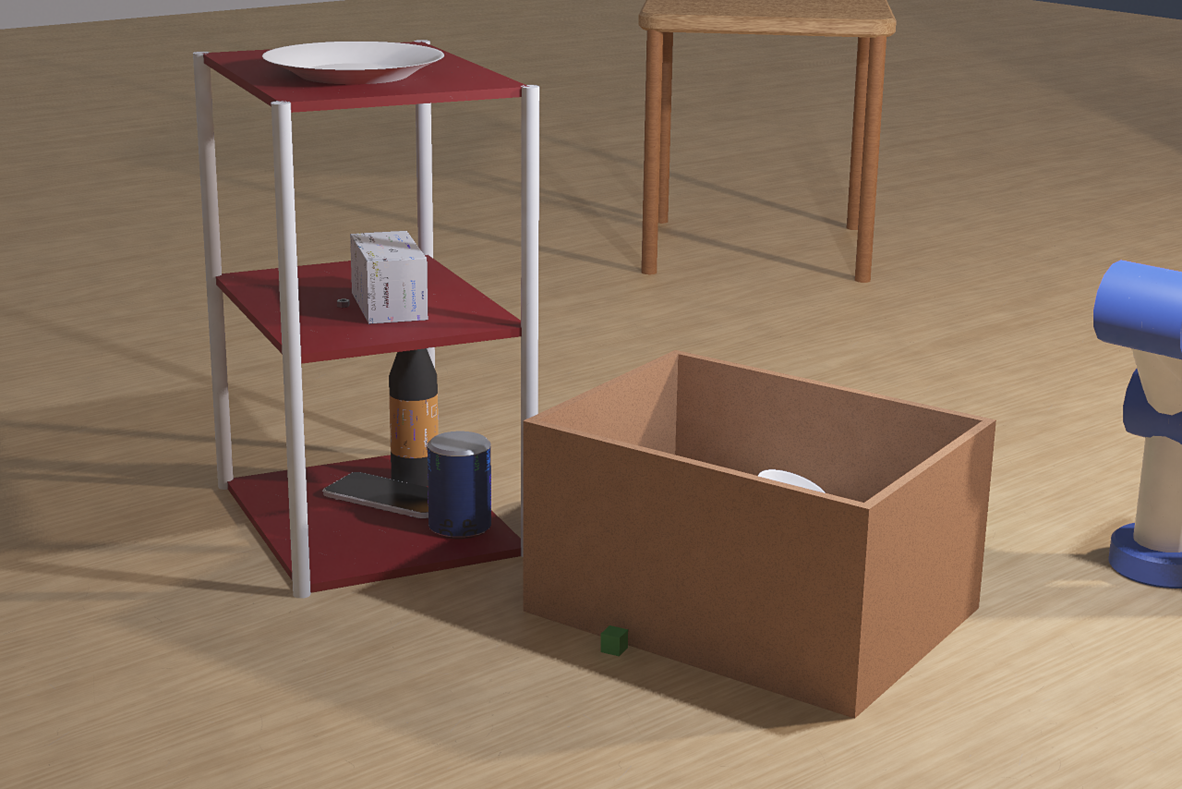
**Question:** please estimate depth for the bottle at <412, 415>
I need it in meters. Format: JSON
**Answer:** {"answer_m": 2.26}

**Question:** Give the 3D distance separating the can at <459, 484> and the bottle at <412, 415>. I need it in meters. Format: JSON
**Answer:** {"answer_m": 0.18}

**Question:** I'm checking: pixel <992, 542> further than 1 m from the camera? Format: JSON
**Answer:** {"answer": true}

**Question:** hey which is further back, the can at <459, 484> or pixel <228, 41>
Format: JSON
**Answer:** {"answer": "pixel <228, 41>"}

